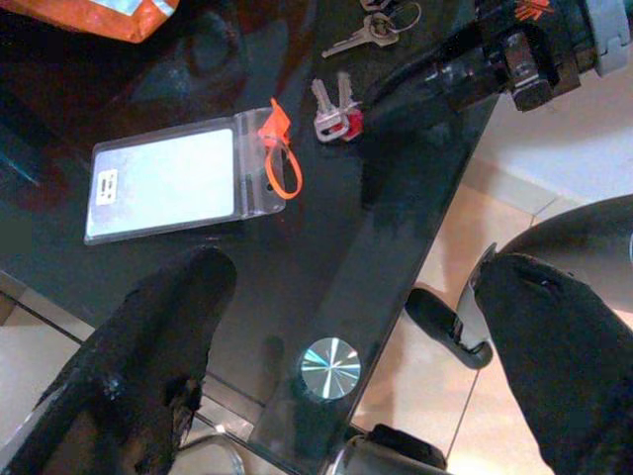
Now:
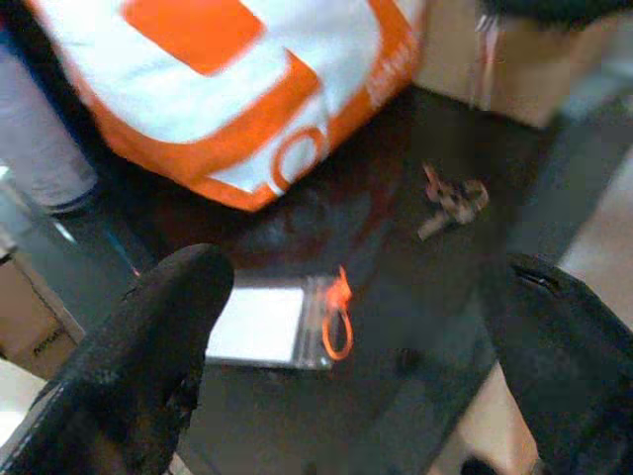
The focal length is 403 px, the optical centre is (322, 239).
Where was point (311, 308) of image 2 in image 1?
[245, 149]
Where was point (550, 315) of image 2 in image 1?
on the gripper
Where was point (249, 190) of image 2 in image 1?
[127, 12]
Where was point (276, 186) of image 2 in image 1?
[163, 5]
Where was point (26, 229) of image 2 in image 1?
out of view
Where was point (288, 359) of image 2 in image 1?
[230, 213]
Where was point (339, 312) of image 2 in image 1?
[280, 146]
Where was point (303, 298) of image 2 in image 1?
[233, 140]
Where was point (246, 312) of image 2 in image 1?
[166, 170]
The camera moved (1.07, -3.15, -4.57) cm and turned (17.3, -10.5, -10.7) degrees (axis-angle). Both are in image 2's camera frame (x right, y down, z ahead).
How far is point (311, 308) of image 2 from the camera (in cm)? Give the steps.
Match in image 1: (245, 149)
Lens distortion: small
Corrected for the turn = (245, 149) rotated by (-17.3, 10.5, 10.7) degrees = (327, 267)
Shift in y = 267 - 308 = -41 px
Pixels from centre = 267 - 239 = 28 px
Depth = (focal length * move down - pixels from centre * move ahead) / shift = (403 * (-3.15) - 28 * (-4.57)) / (-41) = (-1269.45 - (-127.96)) / (-41) = -1141.49 / (-41) = 27.8 cm
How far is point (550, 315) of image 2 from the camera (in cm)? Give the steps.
Match in image 1: it moves with the camera, so can't triangulate
Depth ~ 7.3 cm
